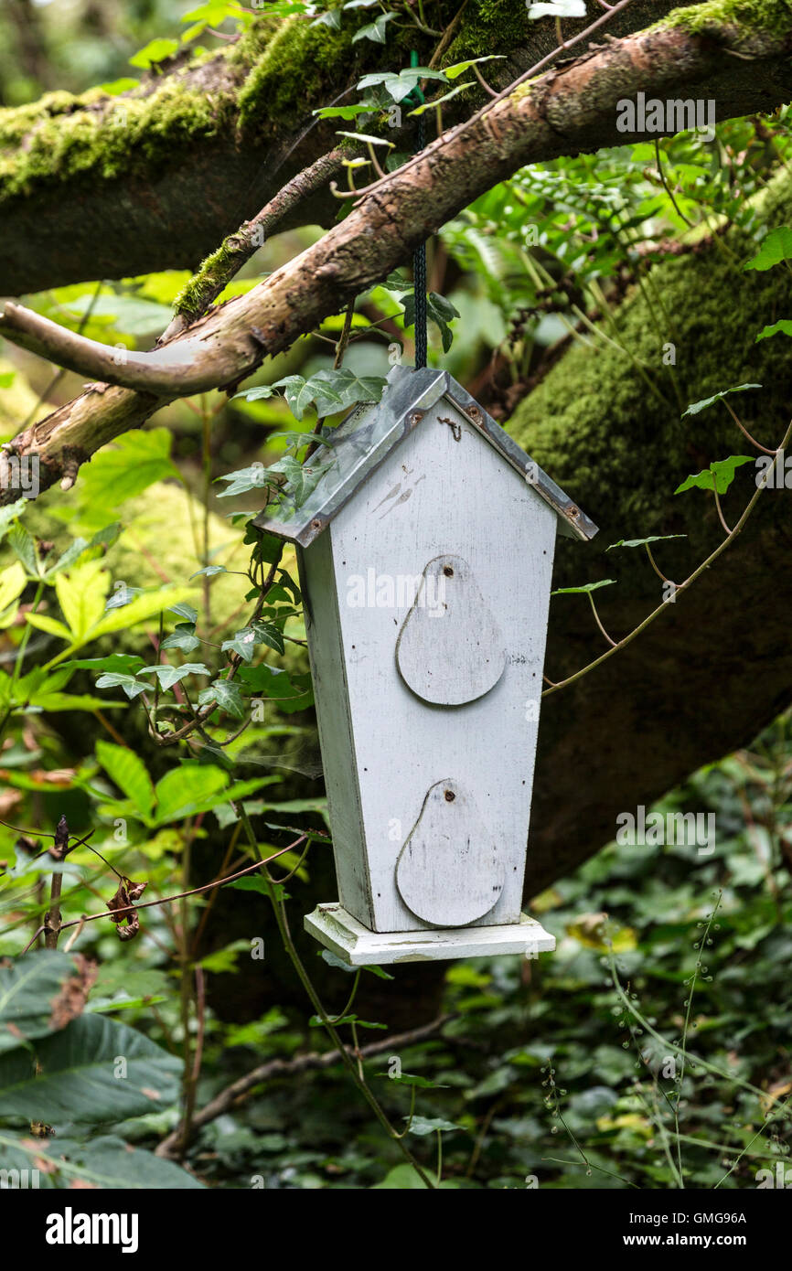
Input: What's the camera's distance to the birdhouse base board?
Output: 90.8 cm
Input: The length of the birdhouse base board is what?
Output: 14.9 cm
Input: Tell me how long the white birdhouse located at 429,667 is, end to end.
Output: 35.1 cm
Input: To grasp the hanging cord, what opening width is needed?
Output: 0.5 cm
